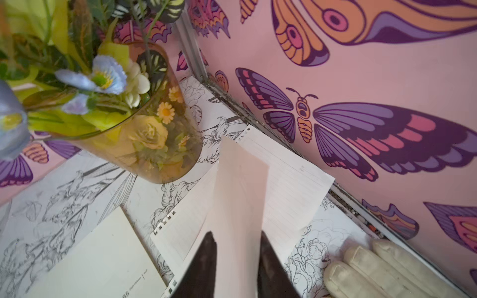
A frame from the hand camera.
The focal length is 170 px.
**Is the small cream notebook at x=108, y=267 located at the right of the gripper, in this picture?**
Nope

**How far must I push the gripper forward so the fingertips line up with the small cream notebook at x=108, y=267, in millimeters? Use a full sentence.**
In the pointing direction, the distance still to close between the jaws and the small cream notebook at x=108, y=267 is 92 millimeters.

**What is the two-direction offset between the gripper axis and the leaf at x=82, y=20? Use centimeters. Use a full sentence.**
In the gripper's own frame, pointing the fingers straight at the leaf at x=82, y=20 calls for a shift of 13.8 centimeters to the left and 11.5 centimeters up.

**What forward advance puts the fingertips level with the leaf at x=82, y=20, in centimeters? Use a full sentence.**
Only counting the approach direction, the leaf at x=82, y=20 is forward of the fingertip plane by 11.6 centimeters.

